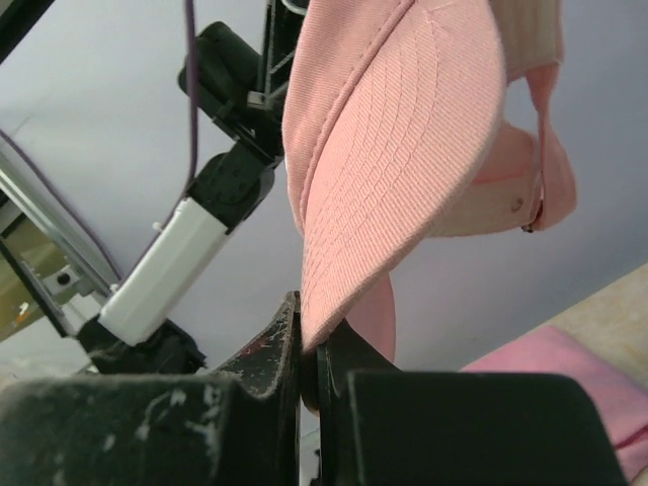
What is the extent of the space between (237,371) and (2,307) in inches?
155.51

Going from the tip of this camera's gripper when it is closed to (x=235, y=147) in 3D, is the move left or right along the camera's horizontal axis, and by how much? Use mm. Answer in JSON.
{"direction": "left", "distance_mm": 74}

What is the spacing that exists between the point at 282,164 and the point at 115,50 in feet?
1.114

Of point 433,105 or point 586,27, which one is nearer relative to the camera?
point 433,105

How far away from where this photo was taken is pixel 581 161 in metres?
0.635

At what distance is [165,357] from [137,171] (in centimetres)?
40.8

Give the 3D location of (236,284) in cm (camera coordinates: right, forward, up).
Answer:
(-17.1, 77.6, -7.3)

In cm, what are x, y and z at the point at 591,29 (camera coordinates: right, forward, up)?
(39.6, 58.0, 32.0)

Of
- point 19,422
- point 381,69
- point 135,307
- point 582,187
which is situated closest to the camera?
point 19,422

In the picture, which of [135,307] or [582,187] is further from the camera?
[582,187]

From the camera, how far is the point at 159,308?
16.46 inches

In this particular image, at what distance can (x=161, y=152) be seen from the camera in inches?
27.89

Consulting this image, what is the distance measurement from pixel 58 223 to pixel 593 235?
97.8 centimetres

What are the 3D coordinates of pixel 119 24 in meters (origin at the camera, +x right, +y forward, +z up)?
(-0.337, 0.648, 0.367)

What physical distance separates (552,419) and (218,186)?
0.359 meters

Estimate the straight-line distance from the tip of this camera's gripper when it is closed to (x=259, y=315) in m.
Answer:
0.665

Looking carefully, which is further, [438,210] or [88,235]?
[88,235]

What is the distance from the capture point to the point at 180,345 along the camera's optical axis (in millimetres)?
489

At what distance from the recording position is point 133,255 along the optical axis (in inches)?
30.74

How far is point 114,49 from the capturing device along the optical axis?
66.2 cm

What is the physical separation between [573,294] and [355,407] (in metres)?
0.803

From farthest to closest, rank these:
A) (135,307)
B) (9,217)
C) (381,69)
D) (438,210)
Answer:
1. (9,217)
2. (135,307)
3. (381,69)
4. (438,210)

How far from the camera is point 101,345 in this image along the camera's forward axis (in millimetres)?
426

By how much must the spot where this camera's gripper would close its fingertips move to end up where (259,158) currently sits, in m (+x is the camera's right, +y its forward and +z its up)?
(-0.054, 0.208, 0.099)

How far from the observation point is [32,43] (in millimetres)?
677

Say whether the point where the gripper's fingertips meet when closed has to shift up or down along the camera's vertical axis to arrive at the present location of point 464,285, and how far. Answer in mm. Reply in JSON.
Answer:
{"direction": "down", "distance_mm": 50}

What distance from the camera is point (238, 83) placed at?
1.117 feet
